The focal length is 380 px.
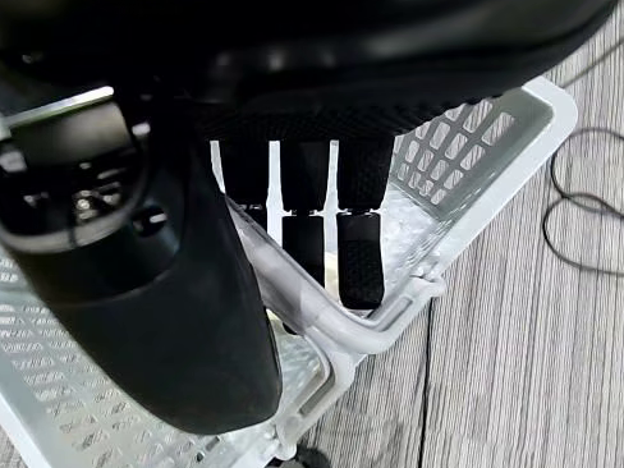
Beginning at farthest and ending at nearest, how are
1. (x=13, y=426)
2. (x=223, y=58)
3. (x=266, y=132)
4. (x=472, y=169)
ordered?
(x=472, y=169) → (x=13, y=426) → (x=266, y=132) → (x=223, y=58)

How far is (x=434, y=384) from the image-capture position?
1.987 ft

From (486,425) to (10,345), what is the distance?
0.627 m

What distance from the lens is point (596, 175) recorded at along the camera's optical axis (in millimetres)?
723

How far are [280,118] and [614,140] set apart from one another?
2.857 ft

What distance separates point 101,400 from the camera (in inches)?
11.12

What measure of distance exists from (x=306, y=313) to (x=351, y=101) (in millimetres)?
81

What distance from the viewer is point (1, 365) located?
25.5cm

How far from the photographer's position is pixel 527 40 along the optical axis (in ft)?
0.201

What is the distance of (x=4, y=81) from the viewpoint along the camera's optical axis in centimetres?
5.1

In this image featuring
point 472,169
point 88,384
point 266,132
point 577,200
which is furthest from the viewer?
point 577,200

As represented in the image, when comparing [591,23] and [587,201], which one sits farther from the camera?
[587,201]

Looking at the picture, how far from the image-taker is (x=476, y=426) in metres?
0.595

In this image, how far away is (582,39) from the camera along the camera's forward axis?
0.066 metres

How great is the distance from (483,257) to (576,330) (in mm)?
179

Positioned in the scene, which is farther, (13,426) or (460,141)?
(460,141)

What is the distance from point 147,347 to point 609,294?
0.795 m

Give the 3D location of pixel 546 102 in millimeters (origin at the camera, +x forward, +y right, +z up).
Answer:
(255, 141, 79)

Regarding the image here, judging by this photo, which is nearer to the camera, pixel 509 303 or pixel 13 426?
pixel 13 426

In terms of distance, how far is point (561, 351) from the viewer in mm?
638

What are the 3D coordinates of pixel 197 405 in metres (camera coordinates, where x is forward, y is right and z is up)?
(0.078, -0.024, -0.036)

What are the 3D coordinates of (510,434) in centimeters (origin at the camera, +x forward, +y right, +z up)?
(59.7, 29.9, -30.4)

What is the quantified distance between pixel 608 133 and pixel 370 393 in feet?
2.034
